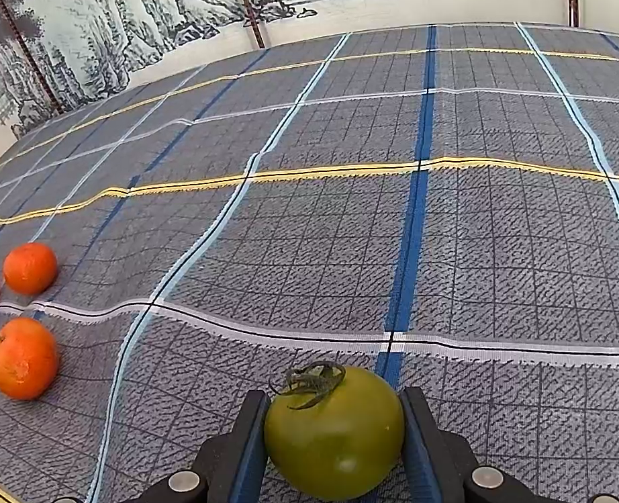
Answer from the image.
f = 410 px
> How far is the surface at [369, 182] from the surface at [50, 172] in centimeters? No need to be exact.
The distance is about 41cm.
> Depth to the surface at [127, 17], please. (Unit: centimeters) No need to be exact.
The camera is 61cm from the surface at [127, 17].
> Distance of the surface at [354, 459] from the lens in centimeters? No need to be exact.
Its depth is about 9cm.
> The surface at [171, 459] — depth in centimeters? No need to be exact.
It's about 13cm away.
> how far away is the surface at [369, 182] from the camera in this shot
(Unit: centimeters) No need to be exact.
Estimated at 22cm.
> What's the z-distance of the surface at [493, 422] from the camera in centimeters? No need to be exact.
About 11cm from the camera.
